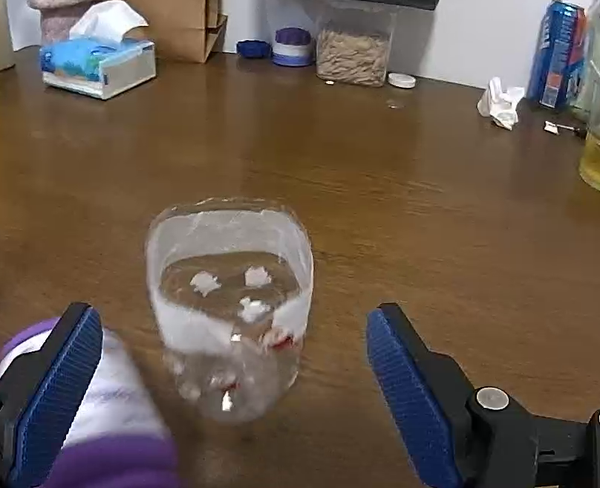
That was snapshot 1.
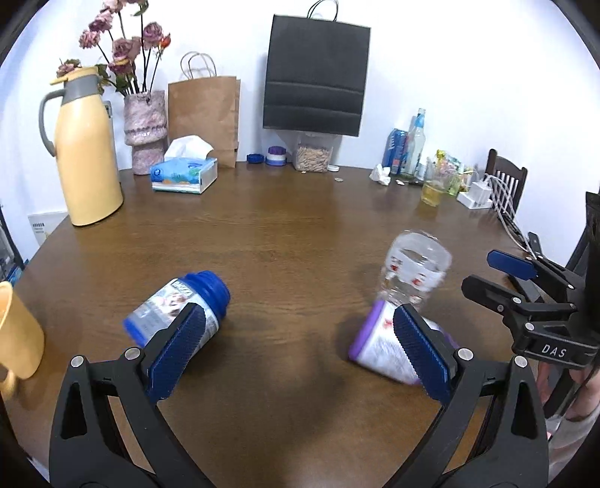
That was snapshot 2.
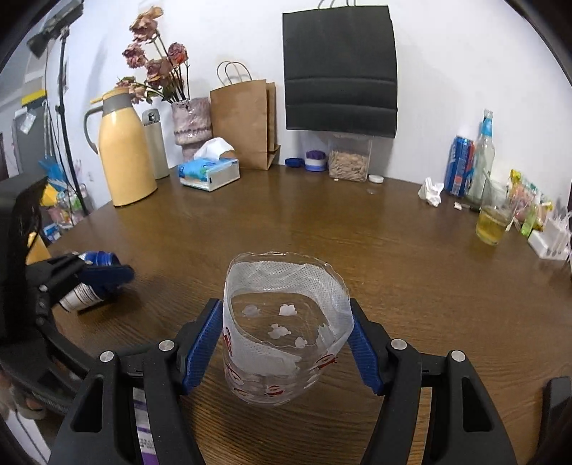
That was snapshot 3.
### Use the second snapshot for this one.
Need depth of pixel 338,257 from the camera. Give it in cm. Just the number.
33.8

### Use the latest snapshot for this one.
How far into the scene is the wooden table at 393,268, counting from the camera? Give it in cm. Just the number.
25.0

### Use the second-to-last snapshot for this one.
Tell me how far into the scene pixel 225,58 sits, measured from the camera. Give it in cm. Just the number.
48.5

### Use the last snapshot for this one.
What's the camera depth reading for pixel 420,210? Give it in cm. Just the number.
39.2

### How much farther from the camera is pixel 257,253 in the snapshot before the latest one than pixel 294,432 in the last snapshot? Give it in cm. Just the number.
21.8

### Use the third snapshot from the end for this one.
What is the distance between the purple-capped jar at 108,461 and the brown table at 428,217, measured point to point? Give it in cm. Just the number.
30.1

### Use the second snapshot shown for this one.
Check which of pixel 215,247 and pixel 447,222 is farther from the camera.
pixel 447,222

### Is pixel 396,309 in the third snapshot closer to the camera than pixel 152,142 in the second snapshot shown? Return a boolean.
True

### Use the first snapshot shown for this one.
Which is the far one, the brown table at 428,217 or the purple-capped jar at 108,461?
brown table

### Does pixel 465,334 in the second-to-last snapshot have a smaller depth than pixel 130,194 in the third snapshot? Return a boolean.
True

